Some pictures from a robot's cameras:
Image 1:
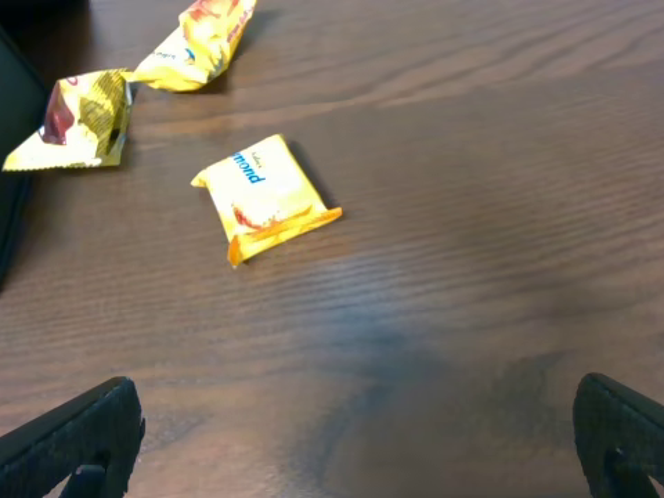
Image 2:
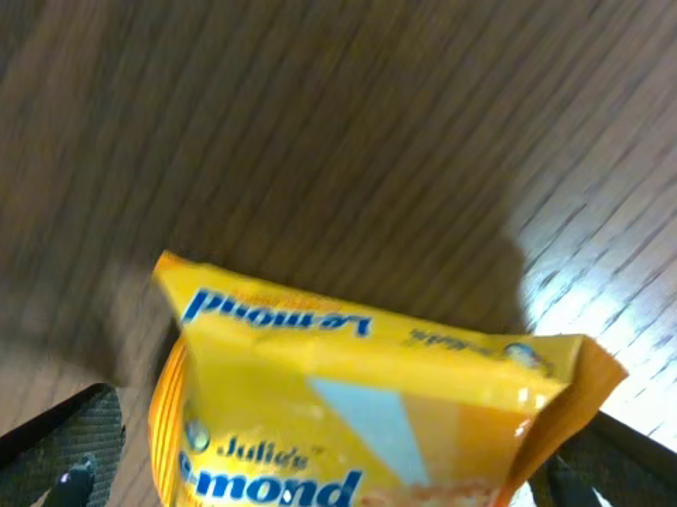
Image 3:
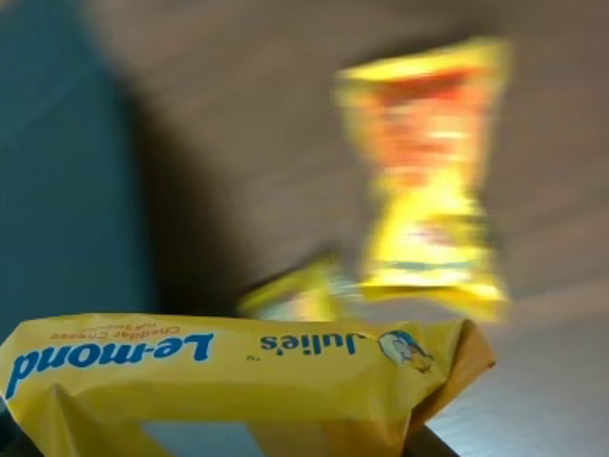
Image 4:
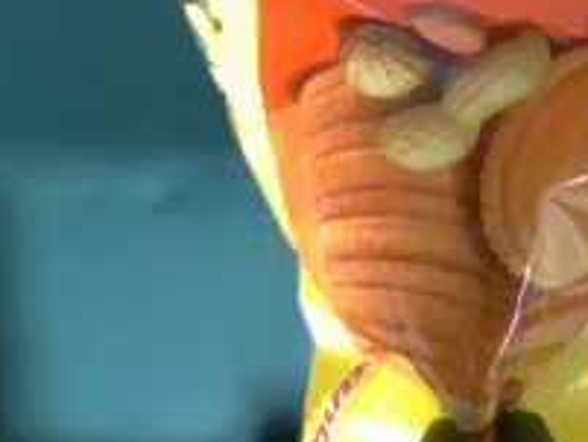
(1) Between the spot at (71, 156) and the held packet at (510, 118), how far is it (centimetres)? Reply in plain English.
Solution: Straight-line distance, the held packet at (510, 118) to the spot at (71, 156): 14.4 cm.
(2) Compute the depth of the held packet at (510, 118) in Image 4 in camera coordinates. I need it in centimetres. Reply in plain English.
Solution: Along the camera's viewing axis, the held packet at (510, 118) in Image 4 is 8.0 cm out.
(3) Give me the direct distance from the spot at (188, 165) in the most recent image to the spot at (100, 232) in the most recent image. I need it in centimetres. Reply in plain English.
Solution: As the crow flies, the spot at (188, 165) in the most recent image to the spot at (100, 232) in the most recent image is 11.2 cm.
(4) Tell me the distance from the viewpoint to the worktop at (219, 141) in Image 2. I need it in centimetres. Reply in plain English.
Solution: The camera sees the worktop at (219, 141) in Image 2 at a depth of 8.0 cm.
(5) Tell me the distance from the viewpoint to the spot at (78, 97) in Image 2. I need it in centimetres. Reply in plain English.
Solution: Relative to the camera, the spot at (78, 97) in Image 2 sits at a depth of 7.8 cm.
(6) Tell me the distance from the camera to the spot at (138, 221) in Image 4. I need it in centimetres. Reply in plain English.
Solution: From the lens, the spot at (138, 221) in Image 4 is about 29.8 cm away.
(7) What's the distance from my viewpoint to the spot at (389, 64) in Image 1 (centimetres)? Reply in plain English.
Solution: Relative to the camera, the spot at (389, 64) in Image 1 sits at a depth of 31.9 cm.
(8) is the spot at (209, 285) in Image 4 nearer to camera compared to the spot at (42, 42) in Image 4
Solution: no
